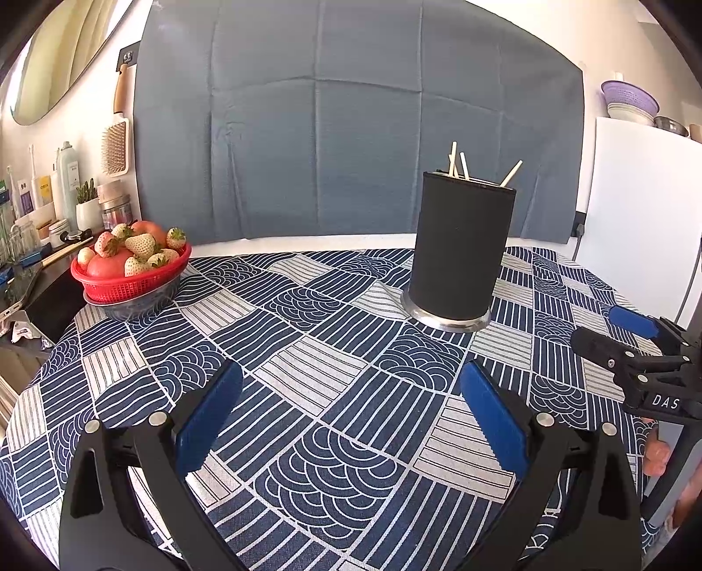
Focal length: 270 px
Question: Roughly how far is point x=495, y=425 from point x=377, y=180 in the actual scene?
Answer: around 48.9 centimeters

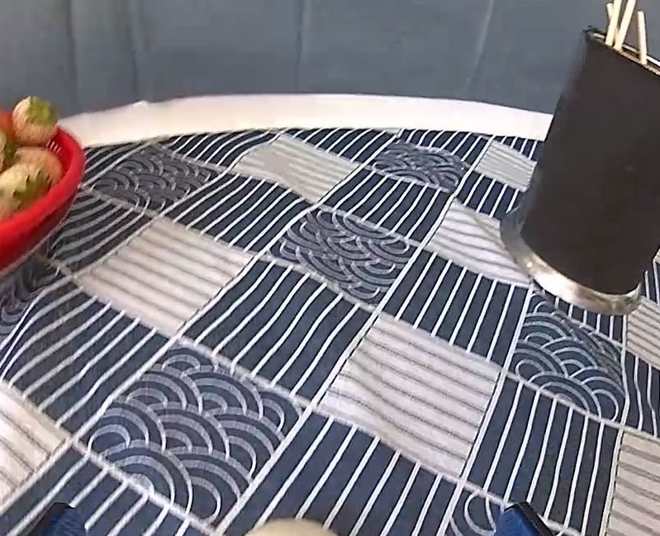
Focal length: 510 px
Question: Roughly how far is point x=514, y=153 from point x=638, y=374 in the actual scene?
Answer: around 26.7 centimeters

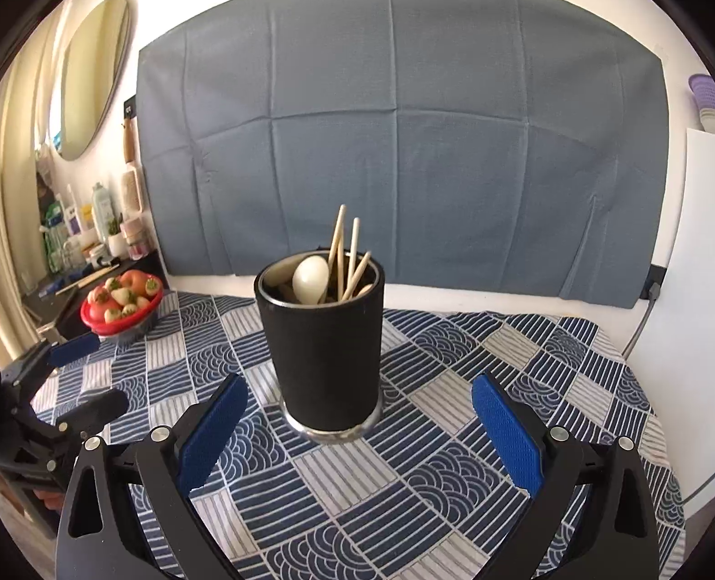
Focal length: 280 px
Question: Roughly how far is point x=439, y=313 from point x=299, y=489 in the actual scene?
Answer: around 33.7 centimeters

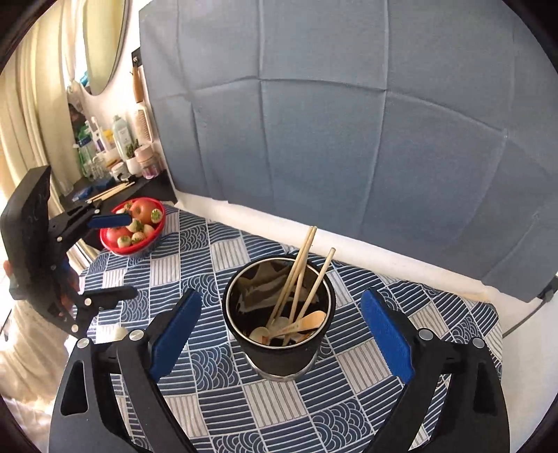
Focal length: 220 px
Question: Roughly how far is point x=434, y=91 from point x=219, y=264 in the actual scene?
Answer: around 48.3 centimeters

